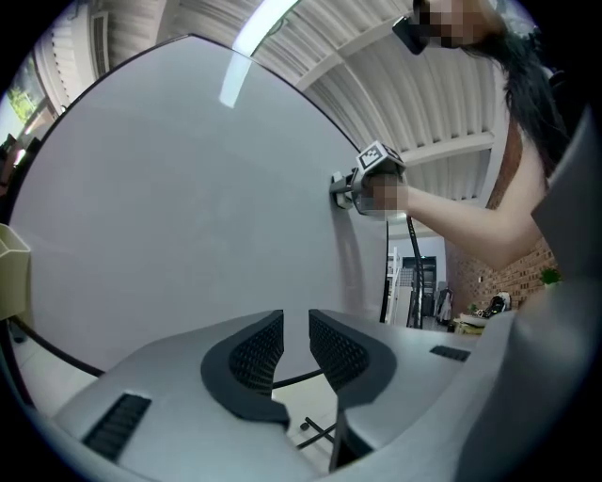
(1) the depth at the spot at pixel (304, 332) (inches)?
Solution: about 12.1 inches
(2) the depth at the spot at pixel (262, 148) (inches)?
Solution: about 11.1 inches
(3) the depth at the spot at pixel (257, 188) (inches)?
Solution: about 10.5 inches
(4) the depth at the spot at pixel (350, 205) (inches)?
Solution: about 16.7 inches
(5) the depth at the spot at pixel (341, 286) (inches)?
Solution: about 16.0 inches
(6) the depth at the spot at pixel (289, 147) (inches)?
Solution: about 12.9 inches
